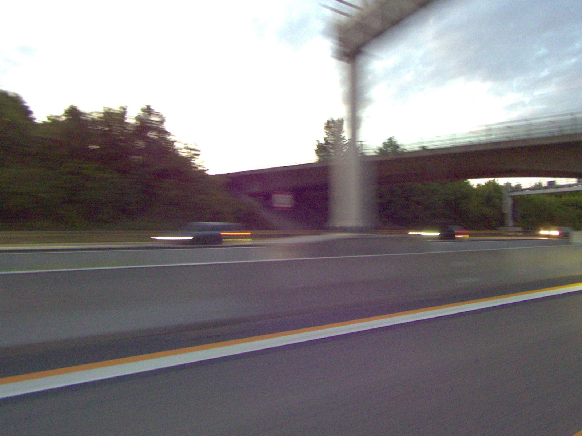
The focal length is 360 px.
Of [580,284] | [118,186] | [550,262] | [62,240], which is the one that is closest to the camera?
[580,284]

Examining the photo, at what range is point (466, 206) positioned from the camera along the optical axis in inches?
1962

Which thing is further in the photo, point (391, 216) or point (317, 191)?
point (391, 216)

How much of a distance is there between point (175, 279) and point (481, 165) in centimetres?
2990

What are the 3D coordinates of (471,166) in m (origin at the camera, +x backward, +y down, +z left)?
(-29.36, -4.00, -14.75)

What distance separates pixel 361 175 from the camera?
914 centimetres

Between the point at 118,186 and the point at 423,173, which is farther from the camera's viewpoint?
the point at 423,173

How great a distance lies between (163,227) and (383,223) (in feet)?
90.2

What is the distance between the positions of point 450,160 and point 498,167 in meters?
3.61

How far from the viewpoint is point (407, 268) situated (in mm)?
7142

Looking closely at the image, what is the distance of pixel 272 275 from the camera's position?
5.61 meters

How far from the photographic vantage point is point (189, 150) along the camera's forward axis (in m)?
38.1

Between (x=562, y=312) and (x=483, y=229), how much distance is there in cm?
5323

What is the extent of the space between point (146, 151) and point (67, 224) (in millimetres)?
10804

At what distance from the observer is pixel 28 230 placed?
26.9m

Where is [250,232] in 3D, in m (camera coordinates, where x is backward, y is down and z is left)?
(-22.88, 0.89, 2.62)

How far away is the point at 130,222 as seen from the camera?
31.2 meters

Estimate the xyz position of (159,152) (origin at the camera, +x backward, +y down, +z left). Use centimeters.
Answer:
(-3614, -638, 1329)

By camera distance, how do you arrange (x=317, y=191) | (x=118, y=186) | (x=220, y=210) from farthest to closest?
(x=317, y=191), (x=220, y=210), (x=118, y=186)

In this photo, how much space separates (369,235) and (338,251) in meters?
1.18

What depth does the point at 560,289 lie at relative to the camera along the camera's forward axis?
8.02 m

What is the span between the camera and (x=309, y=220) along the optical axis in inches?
1626

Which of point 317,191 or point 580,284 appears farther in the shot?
point 317,191
